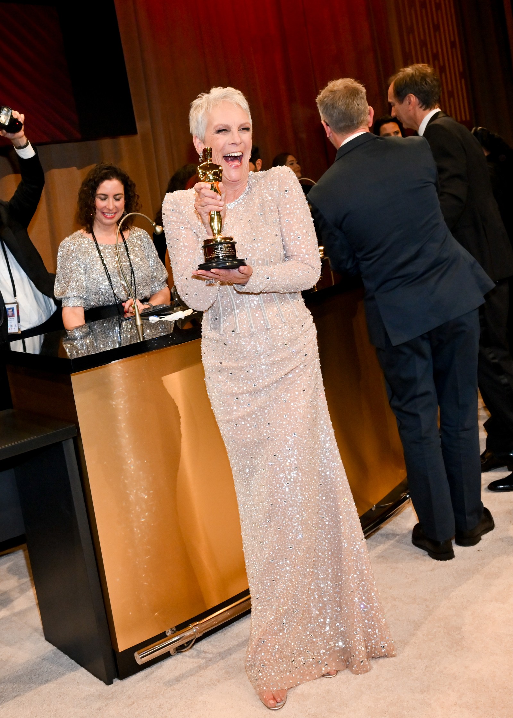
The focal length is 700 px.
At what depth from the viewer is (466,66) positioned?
24.7ft

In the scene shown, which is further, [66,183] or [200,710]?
[66,183]

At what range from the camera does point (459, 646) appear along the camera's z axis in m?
2.34

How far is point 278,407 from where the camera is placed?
2182 mm

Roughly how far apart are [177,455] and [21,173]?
2.67 meters

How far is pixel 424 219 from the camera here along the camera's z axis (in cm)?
271

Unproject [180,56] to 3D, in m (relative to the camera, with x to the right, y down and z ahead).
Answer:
(-0.68, -2.71, 6.31)

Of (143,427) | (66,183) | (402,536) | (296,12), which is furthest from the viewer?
(296,12)

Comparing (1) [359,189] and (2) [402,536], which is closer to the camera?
(1) [359,189]

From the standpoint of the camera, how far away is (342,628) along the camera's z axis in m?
2.35

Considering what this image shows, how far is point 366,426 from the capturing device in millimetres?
3408

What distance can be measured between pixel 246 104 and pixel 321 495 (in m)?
1.25

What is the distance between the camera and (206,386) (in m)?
2.66

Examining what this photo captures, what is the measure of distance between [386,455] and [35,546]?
1.74 metres

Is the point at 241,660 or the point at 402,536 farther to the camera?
the point at 402,536

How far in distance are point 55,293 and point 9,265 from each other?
0.40 m

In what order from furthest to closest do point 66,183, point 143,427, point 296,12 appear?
point 296,12, point 66,183, point 143,427

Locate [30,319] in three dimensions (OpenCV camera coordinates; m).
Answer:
(-1.34, -0.23, 4.16)

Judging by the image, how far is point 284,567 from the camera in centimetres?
223

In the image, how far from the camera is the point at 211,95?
2.11 m

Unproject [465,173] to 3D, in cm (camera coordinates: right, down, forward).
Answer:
(98, -87, 332)

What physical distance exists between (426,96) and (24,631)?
10.1ft

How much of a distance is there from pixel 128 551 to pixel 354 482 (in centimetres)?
122
